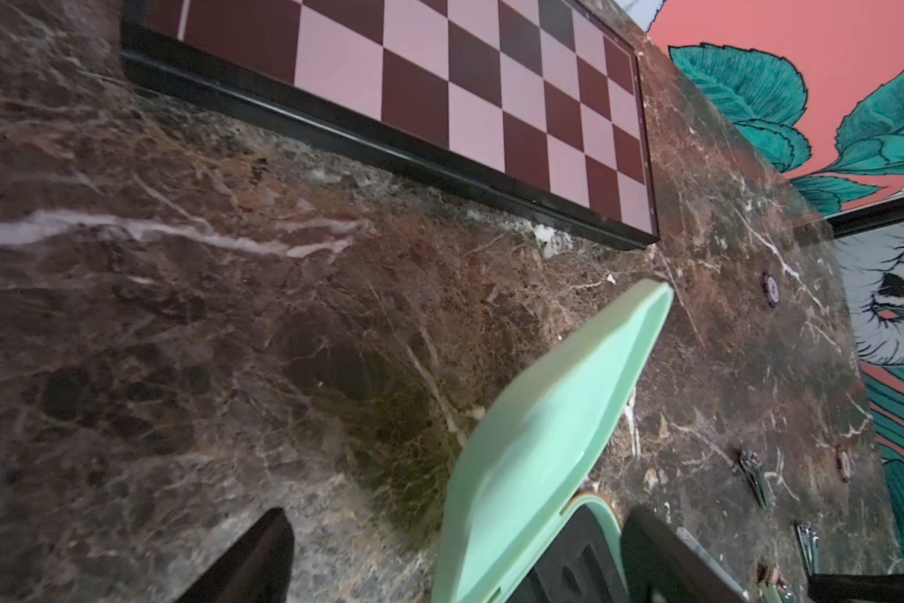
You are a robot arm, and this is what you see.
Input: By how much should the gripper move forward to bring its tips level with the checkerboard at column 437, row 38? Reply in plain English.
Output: Projected onto the approach axis, the distance from the fingertips to the checkerboard at column 437, row 38 comes to 14.7 centimeters.
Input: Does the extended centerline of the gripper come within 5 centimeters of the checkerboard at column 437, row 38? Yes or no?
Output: No
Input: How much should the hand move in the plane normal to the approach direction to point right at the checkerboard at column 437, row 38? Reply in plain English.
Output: The sideways and vertical offset from the gripper's axis to the checkerboard at column 437, row 38 is 0.7 centimeters left and 10.3 centimeters up.
